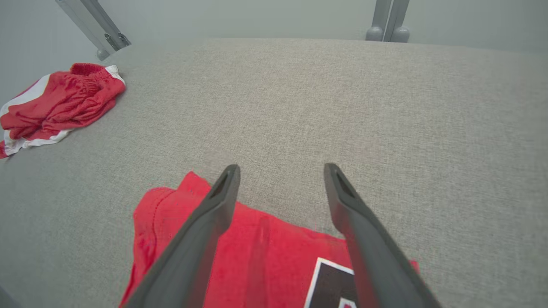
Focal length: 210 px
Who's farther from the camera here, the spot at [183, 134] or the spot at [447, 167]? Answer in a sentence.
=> Ranking the spot at [183, 134] and the spot at [447, 167] by depth, the farther comes out as the spot at [183, 134].
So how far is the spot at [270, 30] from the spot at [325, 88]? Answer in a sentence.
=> The spot at [270, 30] and the spot at [325, 88] sit about 49.3 cm from each other.
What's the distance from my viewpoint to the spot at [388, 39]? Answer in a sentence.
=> The range from the camera to the spot at [388, 39] is 56.3 cm.
